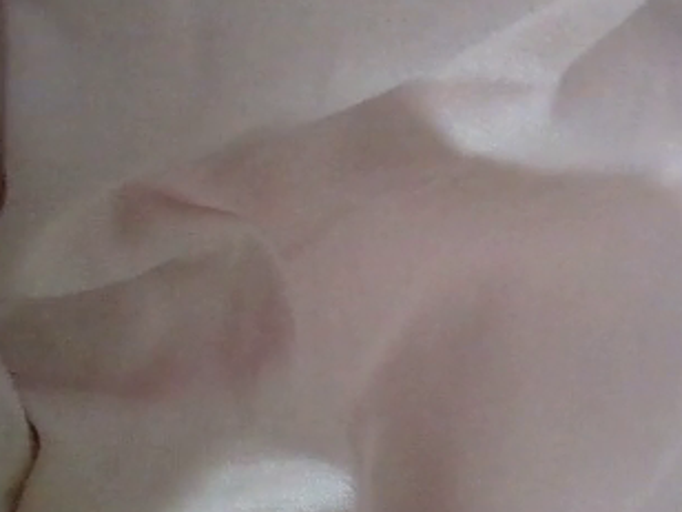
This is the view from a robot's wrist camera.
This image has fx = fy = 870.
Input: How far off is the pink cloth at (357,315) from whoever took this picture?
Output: 153 millimeters.
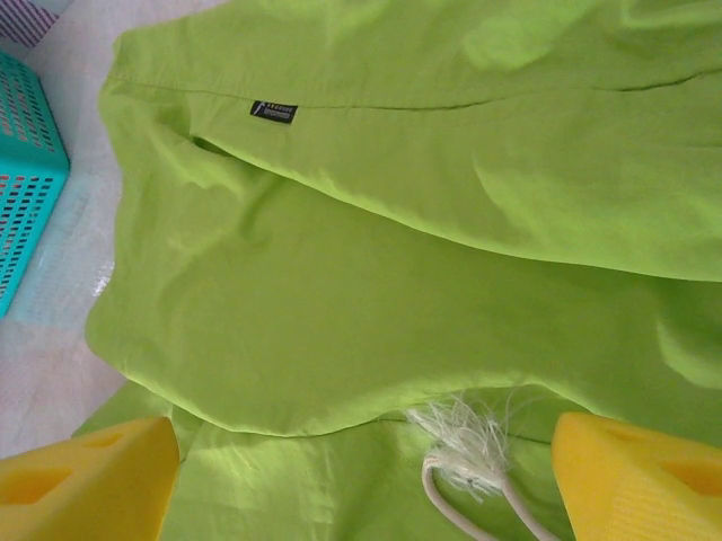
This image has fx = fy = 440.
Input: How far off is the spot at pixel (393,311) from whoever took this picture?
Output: 199 millimeters.
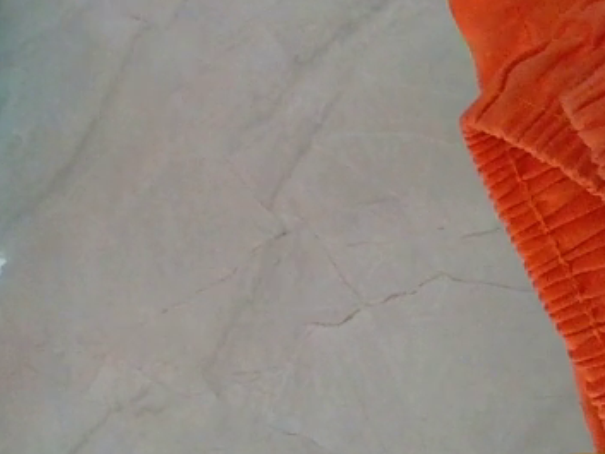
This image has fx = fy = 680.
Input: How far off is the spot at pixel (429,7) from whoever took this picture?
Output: 284 millimeters.
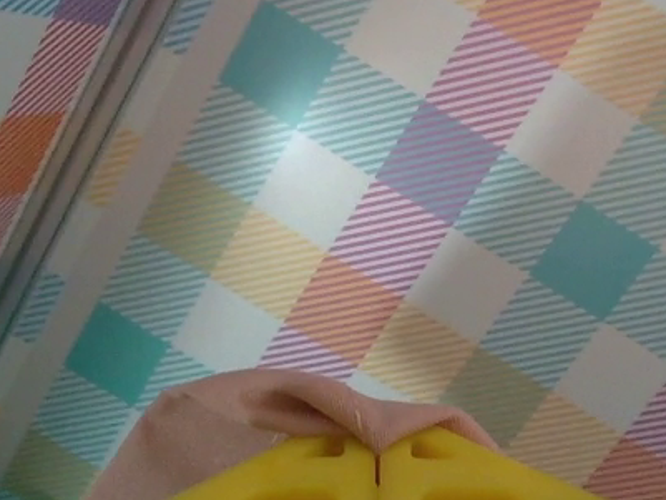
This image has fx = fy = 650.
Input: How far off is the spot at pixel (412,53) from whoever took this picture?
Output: 574 millimeters.
